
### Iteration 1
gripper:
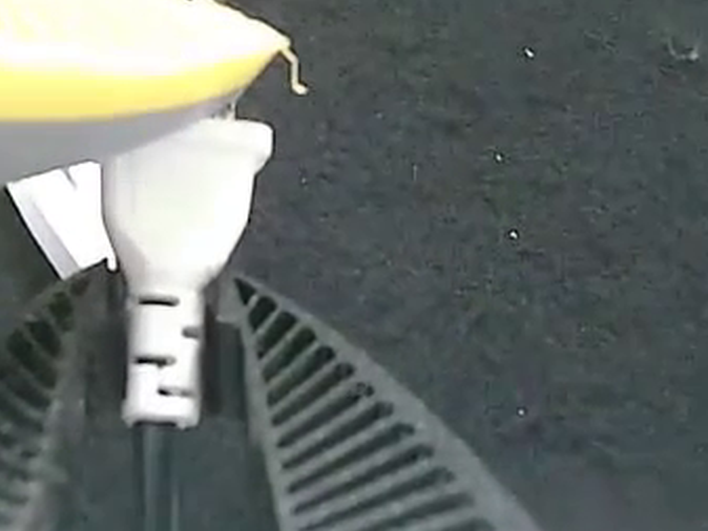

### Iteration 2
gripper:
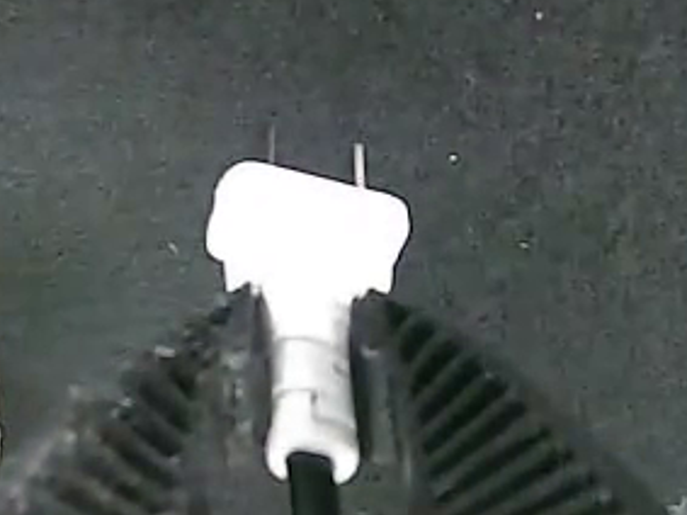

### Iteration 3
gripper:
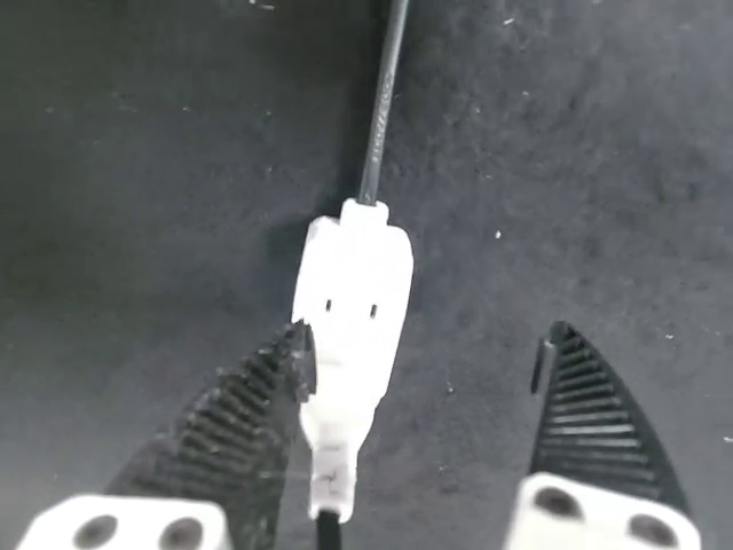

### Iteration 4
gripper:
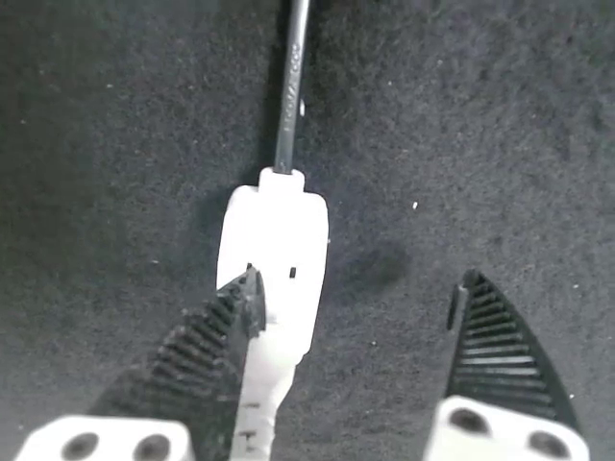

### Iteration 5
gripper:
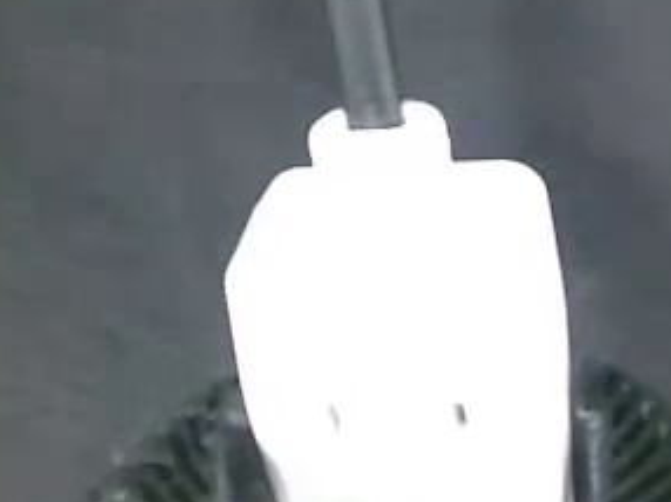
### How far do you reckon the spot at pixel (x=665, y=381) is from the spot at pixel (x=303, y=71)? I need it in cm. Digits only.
6.6

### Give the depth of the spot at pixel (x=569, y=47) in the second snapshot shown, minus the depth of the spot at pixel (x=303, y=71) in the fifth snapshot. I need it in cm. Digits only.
8.6

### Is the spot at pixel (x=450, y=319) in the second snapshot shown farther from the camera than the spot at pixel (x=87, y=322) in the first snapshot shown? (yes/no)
Yes.

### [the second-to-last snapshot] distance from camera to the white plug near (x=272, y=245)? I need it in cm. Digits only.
12.5

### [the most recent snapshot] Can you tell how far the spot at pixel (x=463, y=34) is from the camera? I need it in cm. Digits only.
12.6

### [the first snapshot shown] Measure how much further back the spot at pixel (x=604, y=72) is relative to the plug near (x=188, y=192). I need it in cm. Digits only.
17.0

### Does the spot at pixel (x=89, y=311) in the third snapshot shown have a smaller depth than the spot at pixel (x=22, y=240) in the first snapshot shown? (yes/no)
Yes.

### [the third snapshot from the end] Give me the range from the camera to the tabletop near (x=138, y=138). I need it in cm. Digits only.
13.4

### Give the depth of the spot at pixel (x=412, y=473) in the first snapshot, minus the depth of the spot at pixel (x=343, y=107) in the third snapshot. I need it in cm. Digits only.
-3.6

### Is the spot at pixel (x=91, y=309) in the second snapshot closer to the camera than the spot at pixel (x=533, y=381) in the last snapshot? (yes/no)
No.

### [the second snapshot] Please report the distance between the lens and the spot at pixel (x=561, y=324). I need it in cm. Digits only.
24.2

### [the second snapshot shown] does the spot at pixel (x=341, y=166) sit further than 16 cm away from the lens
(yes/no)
Yes.

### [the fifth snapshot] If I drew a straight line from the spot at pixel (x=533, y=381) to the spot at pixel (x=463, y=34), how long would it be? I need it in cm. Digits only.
4.4

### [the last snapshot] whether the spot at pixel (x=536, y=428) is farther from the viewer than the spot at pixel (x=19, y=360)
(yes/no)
No.

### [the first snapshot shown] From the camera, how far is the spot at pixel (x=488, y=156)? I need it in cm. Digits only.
25.9

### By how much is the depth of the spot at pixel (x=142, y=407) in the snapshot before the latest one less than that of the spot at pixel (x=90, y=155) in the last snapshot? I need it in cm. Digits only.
6.1

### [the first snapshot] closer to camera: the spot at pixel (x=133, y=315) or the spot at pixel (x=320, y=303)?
spot at pixel (x=133, y=315)

